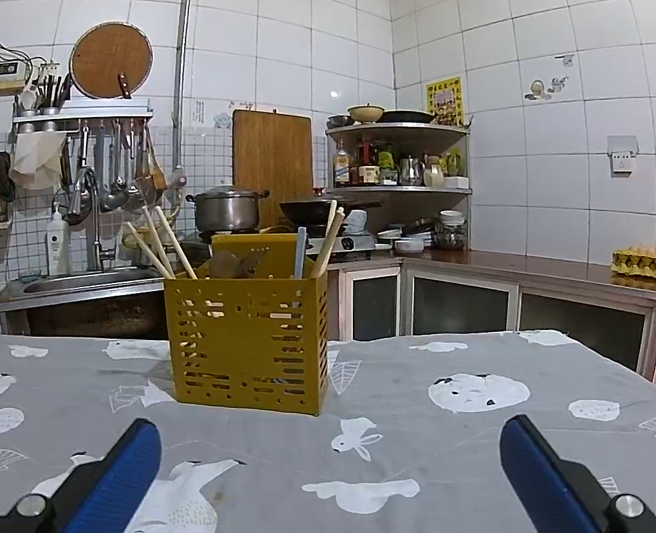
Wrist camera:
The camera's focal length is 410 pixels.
Estimate how far from the lens the spot at (x=337, y=335) is. Answer: 1.57 m.
depth from camera for the spot at (x=279, y=13) Answer: 1.90 m.
For my depth test, please say which of the spot at (x=372, y=89) and the spot at (x=348, y=302) is the farther object. Answer: The spot at (x=372, y=89).
